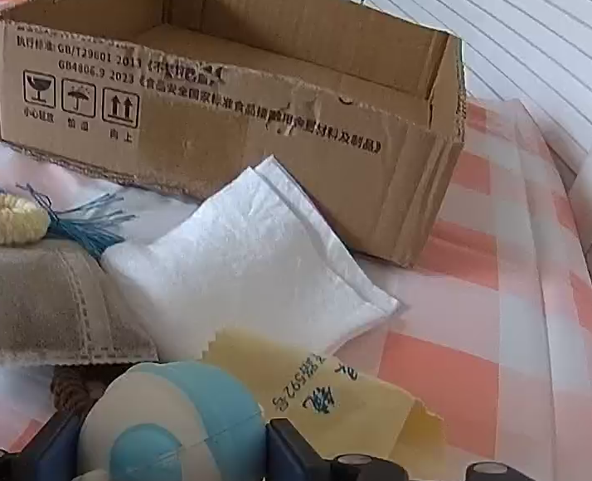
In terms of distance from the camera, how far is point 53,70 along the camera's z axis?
0.294 m

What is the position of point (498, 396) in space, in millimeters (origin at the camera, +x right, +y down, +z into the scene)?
(92, 67, 259)

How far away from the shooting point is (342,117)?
0.278 m

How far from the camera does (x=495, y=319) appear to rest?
303 mm

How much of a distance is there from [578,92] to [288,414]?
0.479m

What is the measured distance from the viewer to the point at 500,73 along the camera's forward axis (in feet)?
2.177

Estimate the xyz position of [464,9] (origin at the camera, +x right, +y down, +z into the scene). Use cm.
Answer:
(22.6, -29.4, 73.9)

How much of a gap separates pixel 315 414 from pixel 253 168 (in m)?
0.146

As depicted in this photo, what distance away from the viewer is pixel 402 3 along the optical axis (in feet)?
3.002

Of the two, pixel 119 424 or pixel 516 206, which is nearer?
pixel 119 424

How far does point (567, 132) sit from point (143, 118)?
1.387 feet

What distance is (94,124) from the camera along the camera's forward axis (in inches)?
12.14

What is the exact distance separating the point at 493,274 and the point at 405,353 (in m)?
0.097

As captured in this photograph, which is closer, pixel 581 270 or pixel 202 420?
pixel 202 420

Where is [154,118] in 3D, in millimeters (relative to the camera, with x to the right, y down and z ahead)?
(-69, -62, 299)

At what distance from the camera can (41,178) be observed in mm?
315

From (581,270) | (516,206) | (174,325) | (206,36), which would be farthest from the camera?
(206,36)

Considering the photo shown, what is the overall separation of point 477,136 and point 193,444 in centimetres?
43.6

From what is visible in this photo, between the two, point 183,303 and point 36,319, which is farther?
point 183,303

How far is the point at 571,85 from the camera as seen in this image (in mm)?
541

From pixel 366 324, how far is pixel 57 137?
191 mm

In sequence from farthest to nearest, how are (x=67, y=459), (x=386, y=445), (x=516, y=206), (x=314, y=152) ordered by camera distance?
1. (x=516, y=206)
2. (x=314, y=152)
3. (x=386, y=445)
4. (x=67, y=459)

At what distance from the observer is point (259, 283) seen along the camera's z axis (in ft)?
0.862
